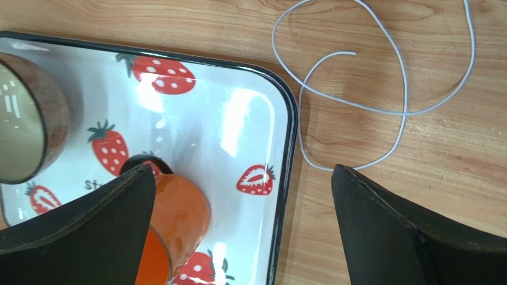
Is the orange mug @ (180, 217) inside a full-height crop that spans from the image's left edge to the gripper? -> yes
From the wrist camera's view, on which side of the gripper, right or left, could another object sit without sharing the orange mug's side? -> right
